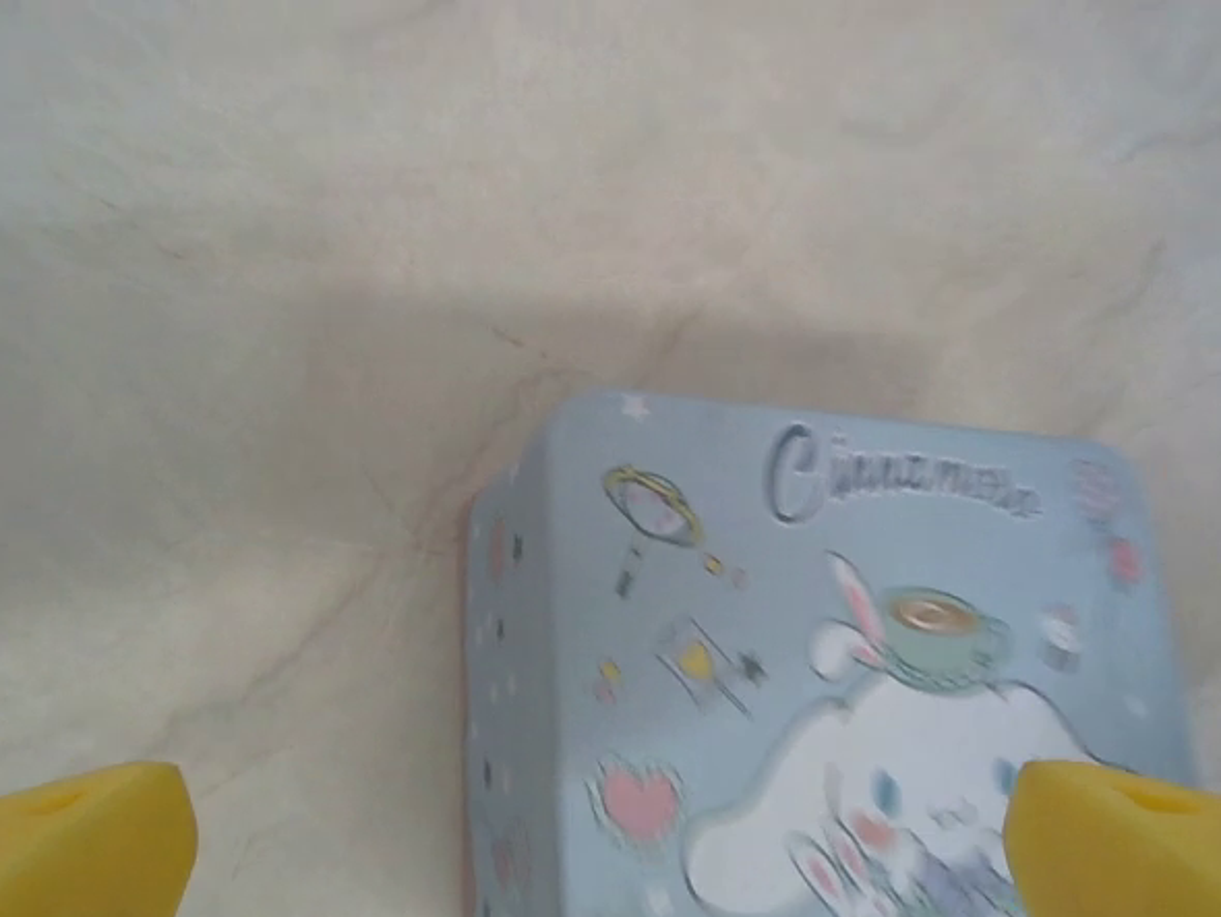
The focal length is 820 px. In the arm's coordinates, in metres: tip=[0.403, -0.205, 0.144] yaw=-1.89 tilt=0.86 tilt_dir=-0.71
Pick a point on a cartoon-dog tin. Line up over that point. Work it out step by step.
Cartoon-dog tin: at (777, 642)
Spot straight below the gripper: (394, 788)
Offset right in the picture: about 0.059 m
Offset up in the picture: about 0.028 m
Picture right, in the arm's axes = (cos(yaw), sin(yaw)) = (cos(-1.89), sin(-1.89)) = (-0.314, -0.949)
Picture up, in the arm's axes = (-sin(yaw), cos(yaw)) = (0.949, -0.314)
Move = offset right * picture right + offset up * picture up = 0.059 * (-0.314, -0.949) + 0.028 * (0.949, -0.314) = (0.008, -0.065) m
New position = tip + move = (0.403, -0.205) + (0.008, -0.065) = (0.411, -0.270) m
Length of the move = sqrt(0.008^2 + (-0.065)^2) = 0.065 m
Lined up already (within 0.02 m)? 0.065 >= 0.02, so no
